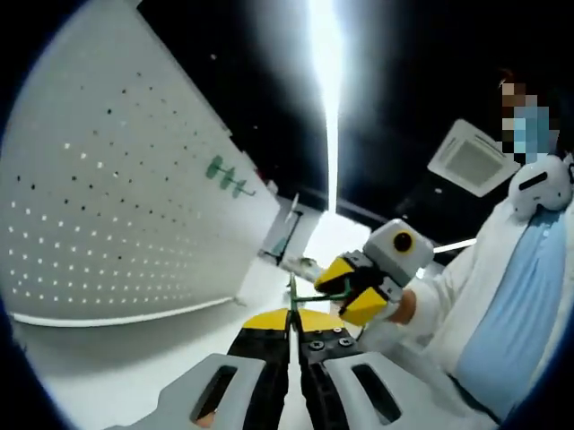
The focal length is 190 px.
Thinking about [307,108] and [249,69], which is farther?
[307,108]

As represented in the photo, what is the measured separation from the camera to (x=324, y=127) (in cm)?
276.8

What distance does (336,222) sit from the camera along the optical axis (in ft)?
17.883

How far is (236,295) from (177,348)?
16.19 inches

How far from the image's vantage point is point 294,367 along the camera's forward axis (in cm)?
33.9

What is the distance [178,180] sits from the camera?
24.2cm

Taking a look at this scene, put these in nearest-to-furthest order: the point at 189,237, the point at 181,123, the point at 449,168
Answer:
the point at 181,123 → the point at 189,237 → the point at 449,168

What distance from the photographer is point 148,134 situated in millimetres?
165

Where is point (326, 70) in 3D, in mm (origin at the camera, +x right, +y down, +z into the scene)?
(390, -1572, 1532)

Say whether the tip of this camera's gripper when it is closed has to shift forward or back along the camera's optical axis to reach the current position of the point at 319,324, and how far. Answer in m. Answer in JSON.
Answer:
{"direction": "back", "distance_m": 0.044}

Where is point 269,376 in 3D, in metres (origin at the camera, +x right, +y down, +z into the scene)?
(-0.007, 0.053, 0.048)

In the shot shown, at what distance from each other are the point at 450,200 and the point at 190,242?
398.0cm

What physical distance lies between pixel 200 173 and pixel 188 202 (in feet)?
0.171

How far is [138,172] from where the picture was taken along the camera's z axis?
0.571 feet

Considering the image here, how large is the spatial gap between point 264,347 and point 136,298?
30.1 centimetres

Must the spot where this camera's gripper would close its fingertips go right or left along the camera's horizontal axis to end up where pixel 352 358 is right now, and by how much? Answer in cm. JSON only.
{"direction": "right", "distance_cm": 2.5}

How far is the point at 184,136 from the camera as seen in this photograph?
21.8 cm

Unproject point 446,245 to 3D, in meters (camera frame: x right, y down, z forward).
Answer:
(4.490, 0.741, 4.083)

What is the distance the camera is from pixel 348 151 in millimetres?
3039

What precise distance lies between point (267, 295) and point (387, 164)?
2946mm

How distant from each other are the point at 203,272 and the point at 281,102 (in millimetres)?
2892

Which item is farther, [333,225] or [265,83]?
[333,225]

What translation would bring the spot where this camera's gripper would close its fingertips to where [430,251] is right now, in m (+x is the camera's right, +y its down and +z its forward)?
(0.171, -0.012, 0.057)

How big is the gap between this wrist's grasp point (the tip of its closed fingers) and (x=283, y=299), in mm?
869

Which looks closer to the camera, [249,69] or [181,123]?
[181,123]

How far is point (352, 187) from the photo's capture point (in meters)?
4.098

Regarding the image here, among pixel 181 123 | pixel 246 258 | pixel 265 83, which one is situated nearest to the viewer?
pixel 181 123
